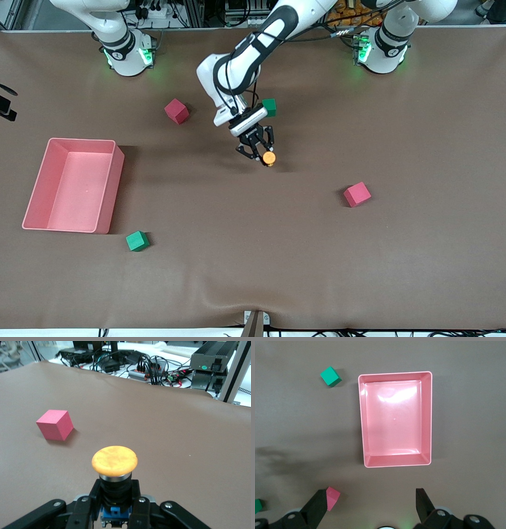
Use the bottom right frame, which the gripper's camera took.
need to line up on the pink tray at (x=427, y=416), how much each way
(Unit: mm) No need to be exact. right by 181 and up by 86
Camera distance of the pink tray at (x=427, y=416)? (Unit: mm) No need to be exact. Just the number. 545
